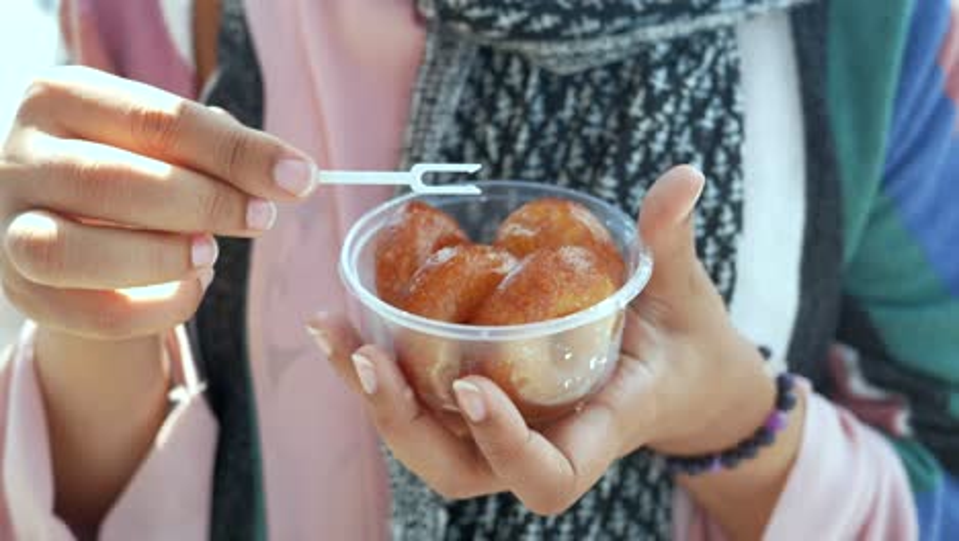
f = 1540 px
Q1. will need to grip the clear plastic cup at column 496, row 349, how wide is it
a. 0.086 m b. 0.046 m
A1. a.

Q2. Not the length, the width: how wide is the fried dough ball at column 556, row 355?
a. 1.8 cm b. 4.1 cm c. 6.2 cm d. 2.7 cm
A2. b.

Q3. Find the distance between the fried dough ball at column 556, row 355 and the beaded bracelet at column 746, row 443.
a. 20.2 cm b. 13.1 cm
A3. b.

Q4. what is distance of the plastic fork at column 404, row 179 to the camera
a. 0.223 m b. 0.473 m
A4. b.

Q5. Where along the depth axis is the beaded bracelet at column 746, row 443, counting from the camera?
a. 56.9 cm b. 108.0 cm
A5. a.

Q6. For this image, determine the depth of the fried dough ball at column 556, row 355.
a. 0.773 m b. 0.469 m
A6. b.

